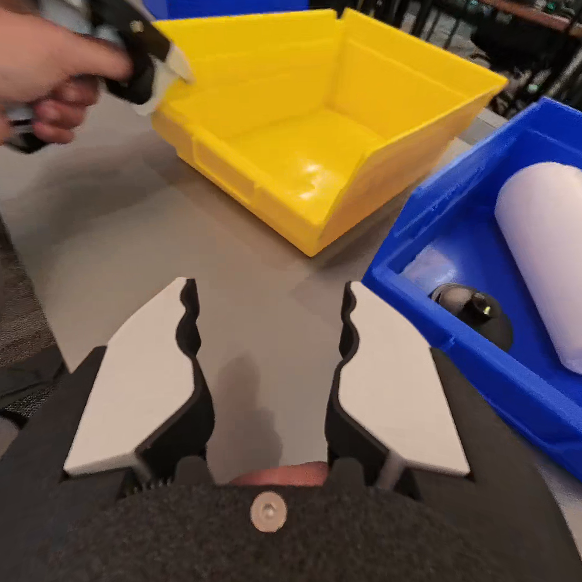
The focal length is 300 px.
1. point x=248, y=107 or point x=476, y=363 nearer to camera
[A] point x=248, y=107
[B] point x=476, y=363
B
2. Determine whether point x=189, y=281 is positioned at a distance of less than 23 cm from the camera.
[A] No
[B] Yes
B
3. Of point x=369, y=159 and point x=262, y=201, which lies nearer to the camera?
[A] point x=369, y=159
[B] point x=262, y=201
A
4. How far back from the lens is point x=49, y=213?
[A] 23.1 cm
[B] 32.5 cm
A
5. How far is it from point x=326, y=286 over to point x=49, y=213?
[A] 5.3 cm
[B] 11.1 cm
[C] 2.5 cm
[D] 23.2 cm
D
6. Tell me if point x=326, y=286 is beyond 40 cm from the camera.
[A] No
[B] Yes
A
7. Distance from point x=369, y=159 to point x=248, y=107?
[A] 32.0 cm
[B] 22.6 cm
B
